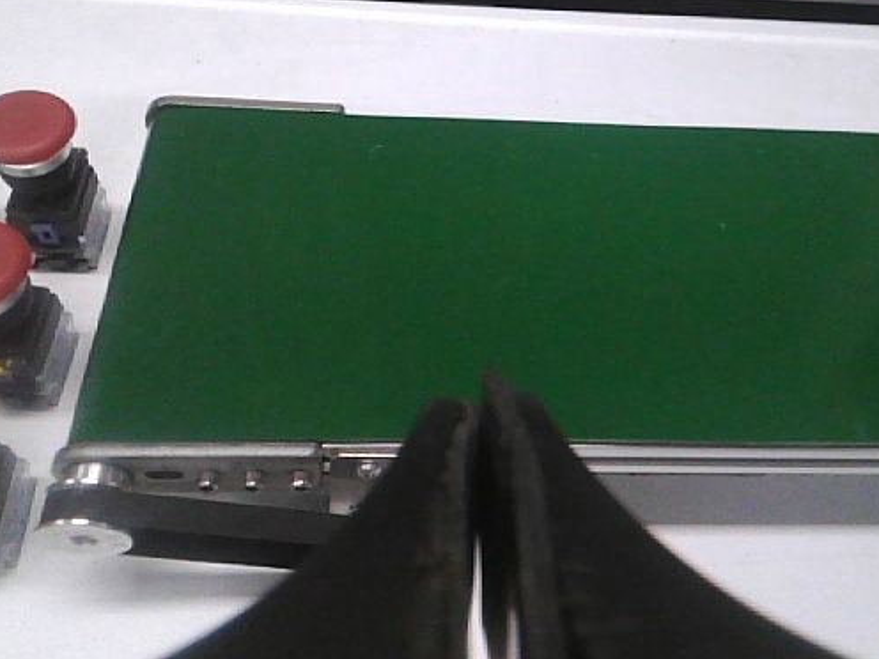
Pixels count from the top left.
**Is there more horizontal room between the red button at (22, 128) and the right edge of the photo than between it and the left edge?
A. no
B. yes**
B

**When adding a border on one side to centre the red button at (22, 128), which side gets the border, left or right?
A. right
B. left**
B

